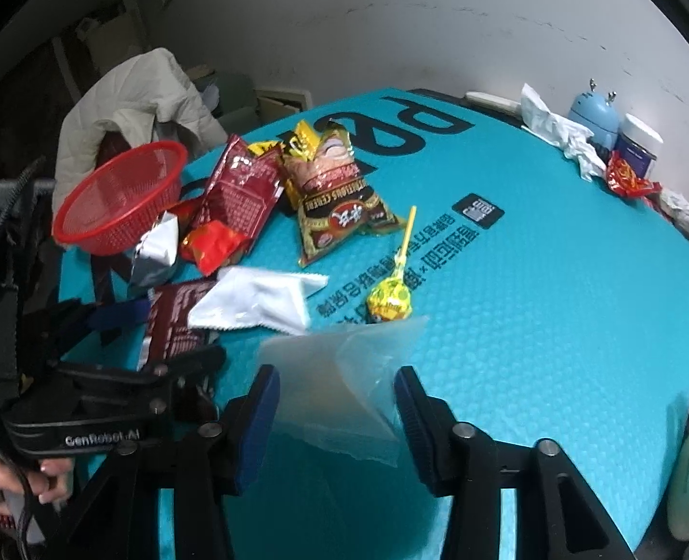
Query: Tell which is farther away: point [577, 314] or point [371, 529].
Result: Point [577, 314]
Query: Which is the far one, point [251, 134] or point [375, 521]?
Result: Point [251, 134]
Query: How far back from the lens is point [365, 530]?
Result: About 10.4cm
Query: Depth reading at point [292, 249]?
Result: About 22.5cm
